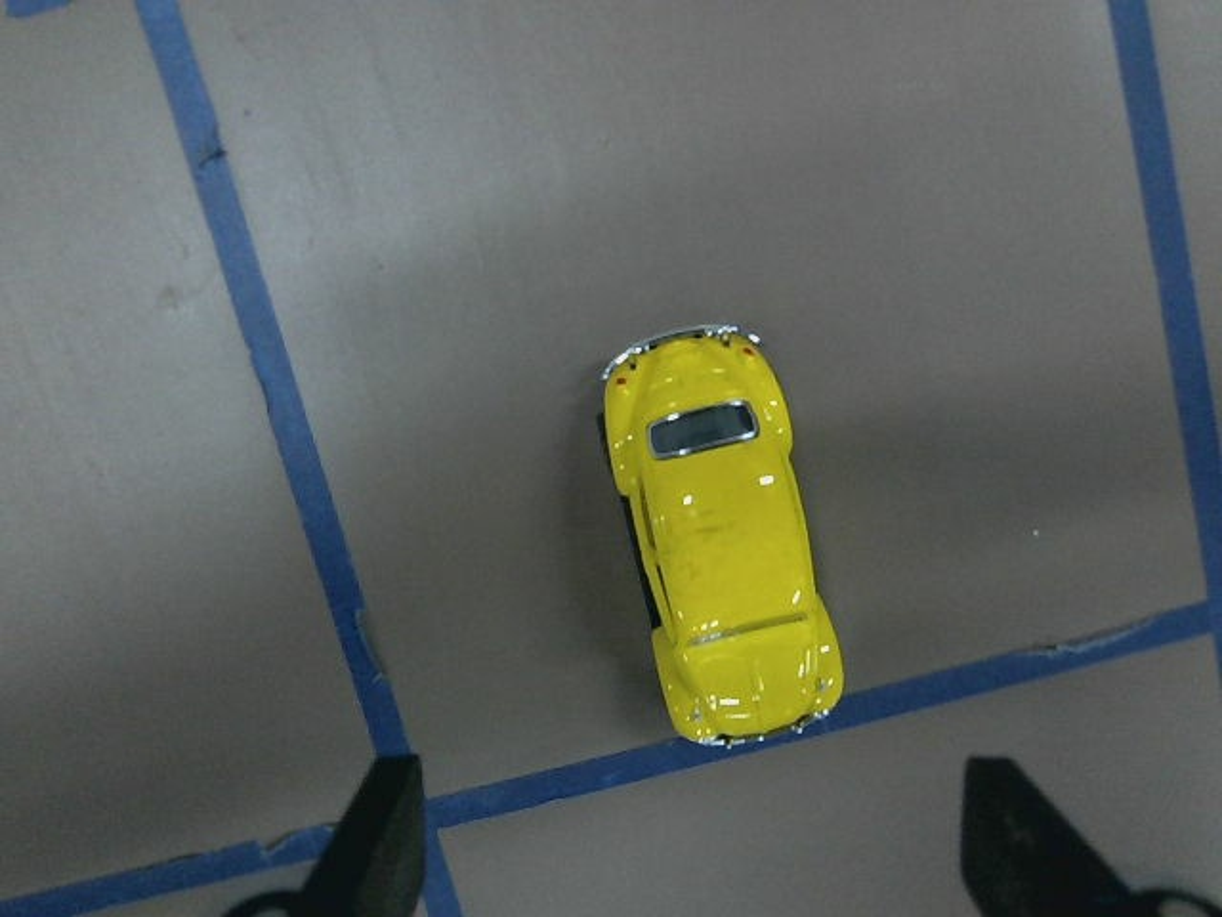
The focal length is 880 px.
Give me the width of the car, please.
a. 0.04 m
b. 0.03 m
a. 0.04 m

What is the real-world size of the car at its longest?
a. 0.10 m
b. 0.07 m
a. 0.10 m

What is the depth value of the car?
a. 0.10 m
b. 0.04 m
c. 0.21 m
c. 0.21 m

